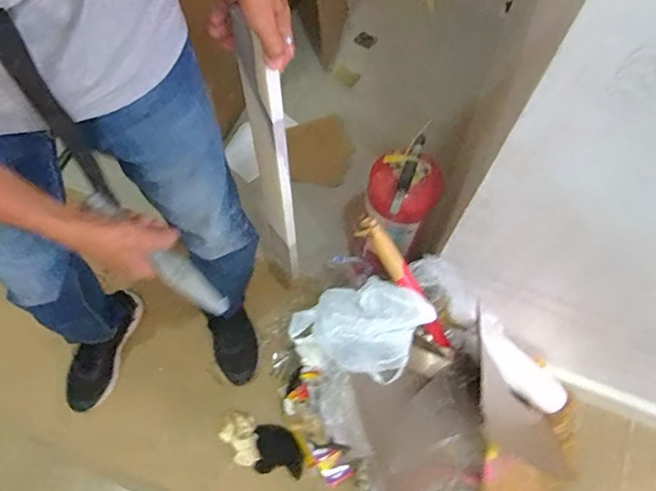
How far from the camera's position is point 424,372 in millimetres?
829

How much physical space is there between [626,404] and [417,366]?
1.964 feet

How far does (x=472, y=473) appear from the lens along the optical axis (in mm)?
1062

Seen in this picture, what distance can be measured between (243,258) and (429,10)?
3.658 ft

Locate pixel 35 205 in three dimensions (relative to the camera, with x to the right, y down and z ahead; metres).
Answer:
(-0.264, -0.036, 0.453)

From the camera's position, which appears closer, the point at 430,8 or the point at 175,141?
the point at 175,141

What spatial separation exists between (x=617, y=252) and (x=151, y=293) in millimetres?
942

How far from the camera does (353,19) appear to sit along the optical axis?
5.556 ft

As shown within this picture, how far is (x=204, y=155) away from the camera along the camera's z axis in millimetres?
652

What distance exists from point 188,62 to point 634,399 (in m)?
1.086

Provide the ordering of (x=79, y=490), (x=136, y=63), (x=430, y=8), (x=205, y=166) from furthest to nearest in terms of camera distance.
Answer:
(x=430, y=8)
(x=79, y=490)
(x=205, y=166)
(x=136, y=63)

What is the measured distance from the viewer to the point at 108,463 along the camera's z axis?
3.531ft

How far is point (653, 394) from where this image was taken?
1039 millimetres

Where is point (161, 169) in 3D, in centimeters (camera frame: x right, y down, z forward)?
(-20.0, -9.1, 61.0)

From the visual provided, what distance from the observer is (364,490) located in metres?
1.008

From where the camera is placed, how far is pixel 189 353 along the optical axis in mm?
1153

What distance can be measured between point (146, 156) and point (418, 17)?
1408 millimetres

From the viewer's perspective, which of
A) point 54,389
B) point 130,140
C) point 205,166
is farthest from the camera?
point 54,389

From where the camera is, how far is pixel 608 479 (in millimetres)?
1142

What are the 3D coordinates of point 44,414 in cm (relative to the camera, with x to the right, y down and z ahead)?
(-63.8, 38.0, 111.5)

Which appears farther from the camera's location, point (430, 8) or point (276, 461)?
point (430, 8)

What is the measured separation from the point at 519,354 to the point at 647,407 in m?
0.323

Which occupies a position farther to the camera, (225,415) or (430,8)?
(430,8)
